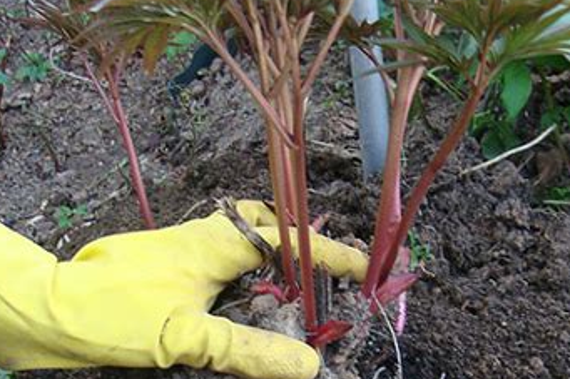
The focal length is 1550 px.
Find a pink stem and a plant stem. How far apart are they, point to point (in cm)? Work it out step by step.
Pink stem: pixel (391, 179), depth ~ 81.3 cm
Plant stem: pixel (303, 194), depth ~ 77.6 cm
Difference across the image ~ 4.8 cm
Depth difference = 81.3 - 77.6 = 3.7 cm
Distance = sqrt(difference across the image**2 + depth difference**2) = sqrt(4.8**2 + 3.7**2) = 6.1 cm
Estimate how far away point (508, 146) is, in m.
1.088
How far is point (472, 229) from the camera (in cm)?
100.9
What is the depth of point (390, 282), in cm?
84.3
